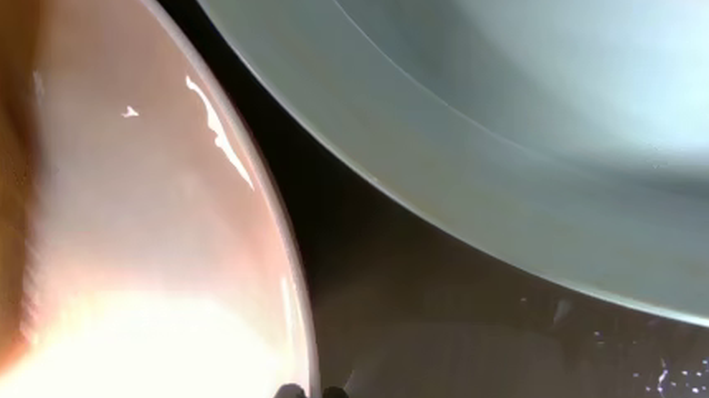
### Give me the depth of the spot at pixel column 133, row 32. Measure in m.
roughly 0.098 m

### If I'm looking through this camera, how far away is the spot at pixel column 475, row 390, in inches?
roughly 4.4 in

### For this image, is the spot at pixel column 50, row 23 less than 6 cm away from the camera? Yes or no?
no

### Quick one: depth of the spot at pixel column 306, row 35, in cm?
roughly 8.7 cm

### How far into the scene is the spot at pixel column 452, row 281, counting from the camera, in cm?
roughly 10.5 cm

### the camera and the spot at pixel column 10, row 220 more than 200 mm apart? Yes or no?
no

